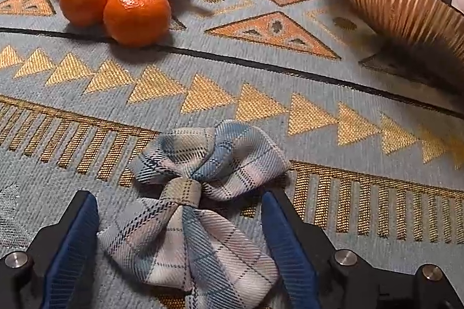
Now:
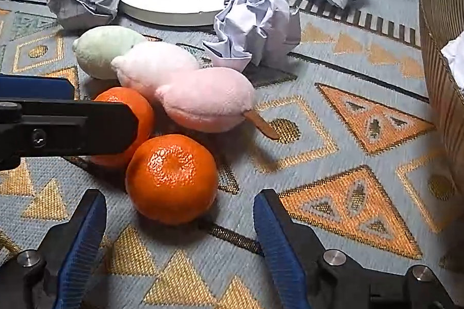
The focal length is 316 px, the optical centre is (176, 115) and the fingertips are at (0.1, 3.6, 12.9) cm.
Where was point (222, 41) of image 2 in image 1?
out of view
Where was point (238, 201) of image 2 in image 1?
[187, 34]
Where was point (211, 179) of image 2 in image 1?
[167, 8]
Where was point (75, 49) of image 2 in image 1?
out of view
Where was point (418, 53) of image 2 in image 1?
out of view
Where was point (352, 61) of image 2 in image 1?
out of view
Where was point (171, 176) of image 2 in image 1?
[138, 0]
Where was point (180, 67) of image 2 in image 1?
out of view
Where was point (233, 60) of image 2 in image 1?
out of view
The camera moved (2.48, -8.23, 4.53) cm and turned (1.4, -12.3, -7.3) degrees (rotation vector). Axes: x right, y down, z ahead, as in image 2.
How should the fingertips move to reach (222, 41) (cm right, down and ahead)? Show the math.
In image 1: out of view, so can't triangulate
Depth: about 16.6 cm
Right of the camera = (x - centre x) * depth / focal length = (222 - 176) * 16.6 / 316 = 2.4 cm
Down from the camera = (y - centre y) * depth / focal length = (41 - 115) * 16.6 / 316 = -3.9 cm
Offset = (right, down, depth) - fingertips = (2.4, -3.9, 16.6) - (0.1, 3.6, 12.9) = (2.3, -7.5, 3.7) cm
Between the fingers? no
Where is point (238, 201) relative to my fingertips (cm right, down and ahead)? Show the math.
In image 1: (187, 34)
Lens distortion: small
Without the rotation = (187, 34) rotated by (-1.4, 12.3, 7.3) degrees = (266, 46)
Disparity in y = 46 - 201 = -155 px
Pixels from centre = 46 - 115 = -69 px
Depth = (focal length * move down - pixels from centre * move ahead) / disparity = (316 * (-8.23) - (-69) * 4.53) / (-155) = (-2600.68 - (-312.57)) / (-155) = -2288.11 / (-155) = 14.8 cm
Right of the camera: about 3.0 cm
Down from the camera: about 4.2 cm
Offset = (right, down, depth) - fingertips = (3.0, 4.2, 14.8) - (0.1, 3.6, 12.9) = (2.9, 0.6, 1.9) cm
Between the fingers? no
